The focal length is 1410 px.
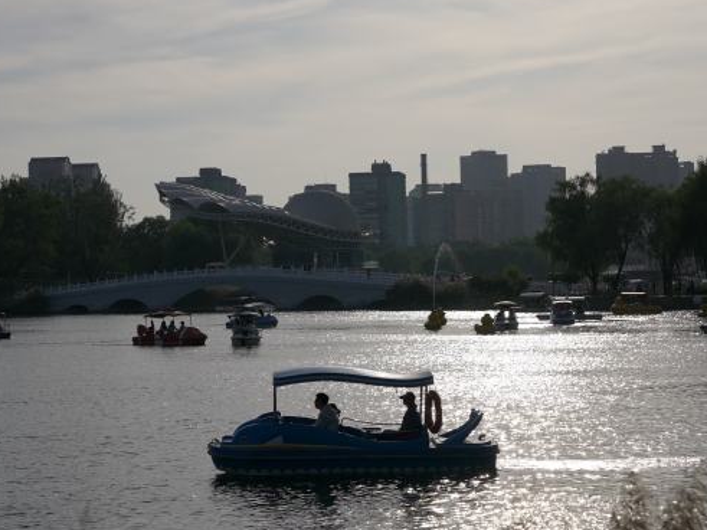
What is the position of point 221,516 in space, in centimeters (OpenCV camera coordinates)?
(-301, 571, 3202)

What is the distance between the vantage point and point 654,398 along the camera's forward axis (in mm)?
53509

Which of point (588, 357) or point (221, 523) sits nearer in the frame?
point (221, 523)

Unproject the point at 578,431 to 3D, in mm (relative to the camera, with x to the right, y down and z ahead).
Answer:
(7075, 5239, 44338)

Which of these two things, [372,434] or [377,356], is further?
[377,356]

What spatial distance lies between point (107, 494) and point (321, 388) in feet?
87.9

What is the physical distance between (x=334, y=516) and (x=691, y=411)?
20.7 m

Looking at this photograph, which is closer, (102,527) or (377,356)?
(102,527)

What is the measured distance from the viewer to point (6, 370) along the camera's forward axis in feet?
247

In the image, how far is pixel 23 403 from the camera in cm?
5726

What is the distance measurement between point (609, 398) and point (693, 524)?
129 ft

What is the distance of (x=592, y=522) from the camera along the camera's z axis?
3020 centimetres

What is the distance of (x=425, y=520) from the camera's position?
30937 millimetres

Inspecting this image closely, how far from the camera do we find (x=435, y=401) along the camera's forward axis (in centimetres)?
3804

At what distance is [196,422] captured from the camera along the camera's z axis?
48727mm

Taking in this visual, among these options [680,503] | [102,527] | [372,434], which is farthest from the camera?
[372,434]

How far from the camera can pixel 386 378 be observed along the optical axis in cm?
3720

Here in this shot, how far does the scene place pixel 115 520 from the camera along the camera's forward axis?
31837mm

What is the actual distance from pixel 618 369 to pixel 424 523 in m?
38.5

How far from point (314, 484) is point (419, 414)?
3397mm

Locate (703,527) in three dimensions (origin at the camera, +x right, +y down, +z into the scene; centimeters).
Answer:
(403, 303, 1623)

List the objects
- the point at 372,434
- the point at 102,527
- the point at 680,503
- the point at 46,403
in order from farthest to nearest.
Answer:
the point at 46,403 → the point at 372,434 → the point at 102,527 → the point at 680,503

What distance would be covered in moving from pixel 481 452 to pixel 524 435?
7996 millimetres
